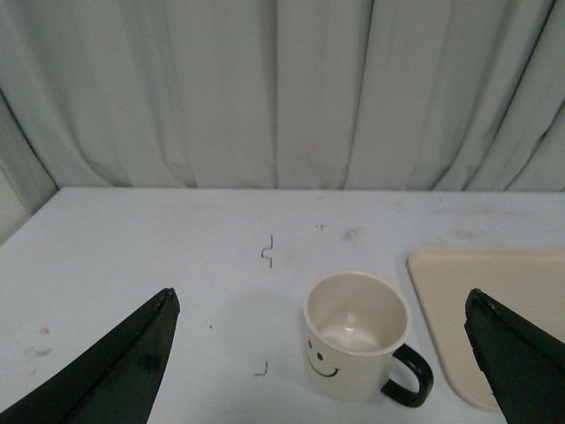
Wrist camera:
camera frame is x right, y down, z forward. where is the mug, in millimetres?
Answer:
(81, 108, 377)
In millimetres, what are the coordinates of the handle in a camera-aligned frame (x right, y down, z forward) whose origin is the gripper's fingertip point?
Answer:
(92, 92, 188)
